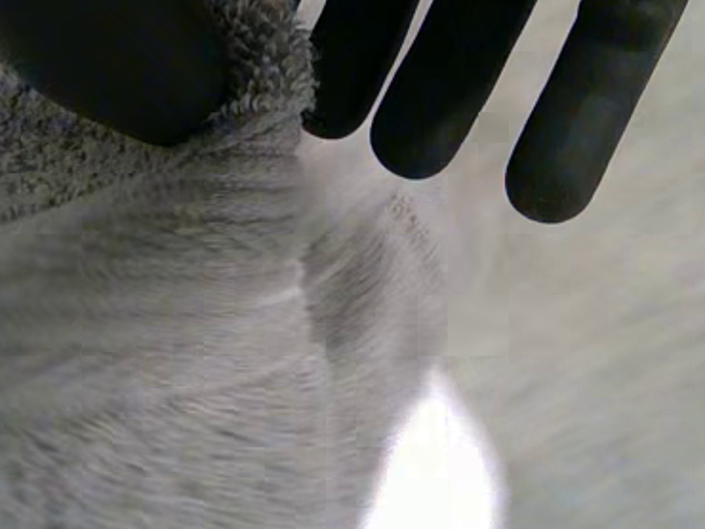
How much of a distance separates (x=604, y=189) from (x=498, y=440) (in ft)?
0.78

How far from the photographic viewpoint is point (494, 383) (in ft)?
2.13

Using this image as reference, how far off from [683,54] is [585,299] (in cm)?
19.8

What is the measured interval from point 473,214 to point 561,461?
0.23 metres

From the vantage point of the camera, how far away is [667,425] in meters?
0.62

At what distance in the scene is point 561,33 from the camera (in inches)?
21.19

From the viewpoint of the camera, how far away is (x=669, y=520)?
649 millimetres

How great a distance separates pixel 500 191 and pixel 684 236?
5.44 inches

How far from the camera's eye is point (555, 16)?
535 mm

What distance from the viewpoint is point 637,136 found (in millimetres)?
550

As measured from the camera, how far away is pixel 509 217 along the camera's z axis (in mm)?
597

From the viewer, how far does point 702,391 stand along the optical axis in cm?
60.4

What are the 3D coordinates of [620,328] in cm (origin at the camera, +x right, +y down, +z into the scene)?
(20.9, 4.9, 60.4)

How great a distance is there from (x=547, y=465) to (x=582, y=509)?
0.05 m

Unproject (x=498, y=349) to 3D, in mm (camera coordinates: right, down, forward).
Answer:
(120, 69, 638)

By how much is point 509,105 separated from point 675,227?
152 mm

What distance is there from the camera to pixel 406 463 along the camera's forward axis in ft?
1.76

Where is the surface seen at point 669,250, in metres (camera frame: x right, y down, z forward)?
(0.237, -0.011, 0.572)
